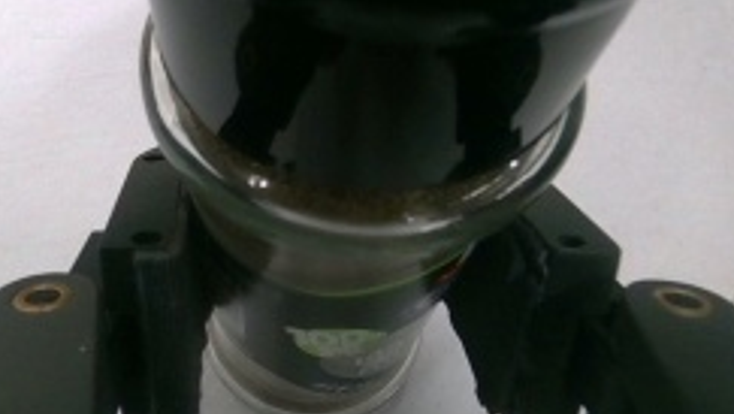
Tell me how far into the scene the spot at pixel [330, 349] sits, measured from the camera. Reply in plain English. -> Looks like 7.7 centimeters.
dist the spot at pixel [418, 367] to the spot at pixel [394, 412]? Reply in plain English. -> Looks like 1.0 centimeters.
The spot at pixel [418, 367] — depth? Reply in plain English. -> I'd say 12.9 centimeters.
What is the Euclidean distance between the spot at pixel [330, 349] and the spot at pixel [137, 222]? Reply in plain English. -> Around 2.8 centimeters, point to point.
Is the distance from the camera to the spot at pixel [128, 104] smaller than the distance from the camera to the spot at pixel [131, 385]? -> No
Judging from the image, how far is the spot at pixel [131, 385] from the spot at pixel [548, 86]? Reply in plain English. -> Close to 4.6 centimeters.
